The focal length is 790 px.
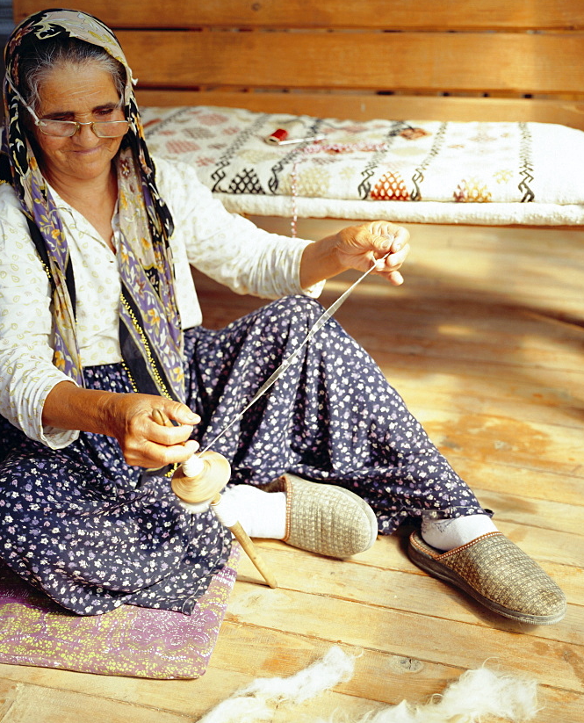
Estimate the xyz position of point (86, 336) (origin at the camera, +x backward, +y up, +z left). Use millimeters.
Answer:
(-1510, 49, 396)

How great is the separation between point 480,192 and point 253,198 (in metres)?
0.61

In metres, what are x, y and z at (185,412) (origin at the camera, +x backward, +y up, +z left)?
(-1.14, -0.07, 0.15)

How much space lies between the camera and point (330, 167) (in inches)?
85.7

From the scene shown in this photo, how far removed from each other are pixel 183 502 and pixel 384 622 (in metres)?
0.50

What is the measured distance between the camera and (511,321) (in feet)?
8.83

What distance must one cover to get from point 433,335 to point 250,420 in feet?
3.70

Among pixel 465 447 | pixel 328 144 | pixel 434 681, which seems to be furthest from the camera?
pixel 328 144

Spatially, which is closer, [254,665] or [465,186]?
[254,665]

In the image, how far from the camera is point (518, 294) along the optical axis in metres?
2.87

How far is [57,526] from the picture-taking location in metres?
1.33

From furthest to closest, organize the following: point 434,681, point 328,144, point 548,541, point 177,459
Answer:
point 328,144, point 548,541, point 434,681, point 177,459

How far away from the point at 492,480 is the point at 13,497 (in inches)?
43.1

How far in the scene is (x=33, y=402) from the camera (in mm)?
1248

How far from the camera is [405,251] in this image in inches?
61.2

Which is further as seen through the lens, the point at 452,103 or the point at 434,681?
the point at 452,103

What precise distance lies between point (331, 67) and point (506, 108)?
620 mm

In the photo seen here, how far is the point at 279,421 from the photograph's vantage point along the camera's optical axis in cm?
160

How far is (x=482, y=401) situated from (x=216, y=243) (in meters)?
0.94

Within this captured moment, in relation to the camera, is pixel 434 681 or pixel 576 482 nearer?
pixel 434 681

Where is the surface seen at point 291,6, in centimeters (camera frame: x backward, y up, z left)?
(-275, 125, 0)

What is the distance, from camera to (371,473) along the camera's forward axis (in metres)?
1.62

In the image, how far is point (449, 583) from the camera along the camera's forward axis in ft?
5.12
